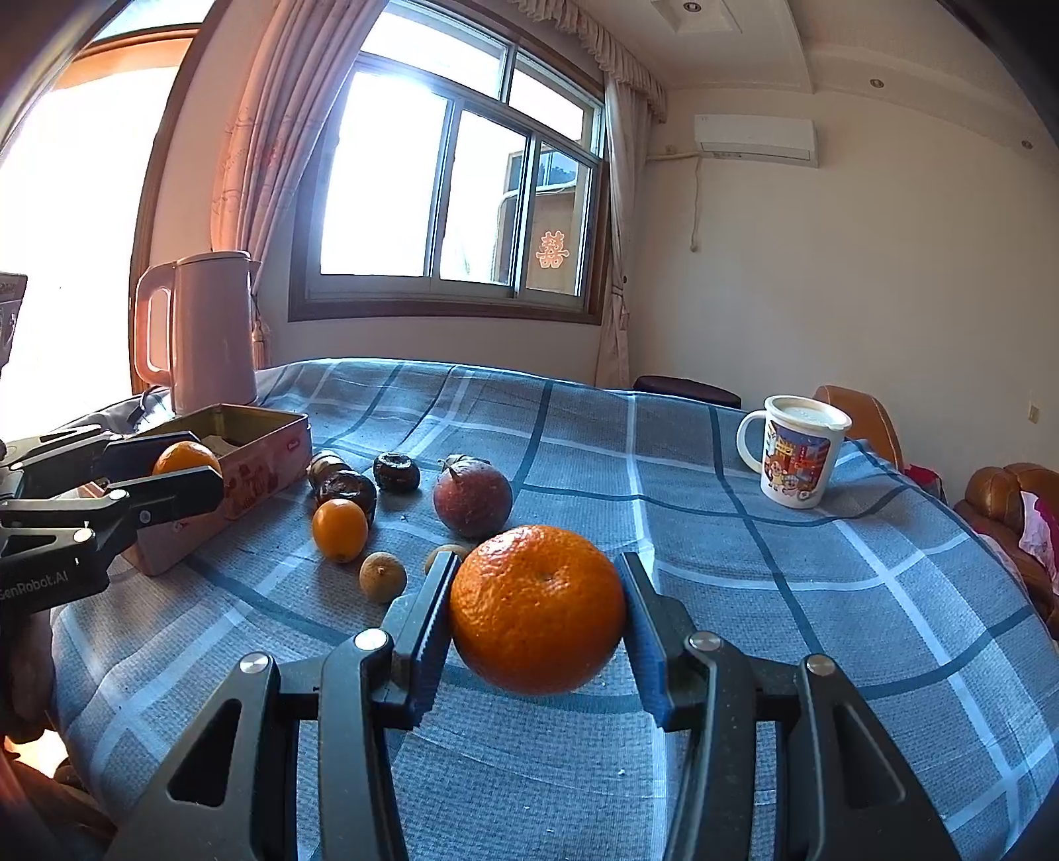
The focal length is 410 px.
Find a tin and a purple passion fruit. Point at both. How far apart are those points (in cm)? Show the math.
Tin: at (265, 457), depth ≈ 26.4 cm
Purple passion fruit: at (472, 499), depth ≈ 24.2 cm
Gap in the image plane ≈ 17.1 cm
Depth gap = 26.4 - 24.2 = 2.2 cm
Straight-line distance = √(gap in the image plane² + depth gap²) = √(17.1² + 2.2²) = 17.2 cm
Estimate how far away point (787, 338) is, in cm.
195.2
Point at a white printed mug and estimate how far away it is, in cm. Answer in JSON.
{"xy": [798, 457], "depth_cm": 33.1}
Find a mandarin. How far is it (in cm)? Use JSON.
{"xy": [538, 608], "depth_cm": 8.5}
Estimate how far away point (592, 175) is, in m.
2.01
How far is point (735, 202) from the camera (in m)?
1.92
